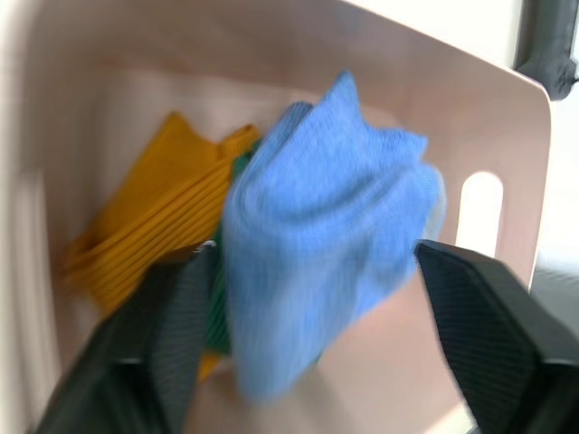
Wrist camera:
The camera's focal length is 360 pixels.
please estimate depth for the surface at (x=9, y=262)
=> approx. 67 mm
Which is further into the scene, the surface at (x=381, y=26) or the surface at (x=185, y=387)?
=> the surface at (x=381, y=26)
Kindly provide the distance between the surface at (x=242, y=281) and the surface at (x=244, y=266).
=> approx. 6 mm
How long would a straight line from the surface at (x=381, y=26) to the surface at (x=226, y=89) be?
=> approx. 86 mm
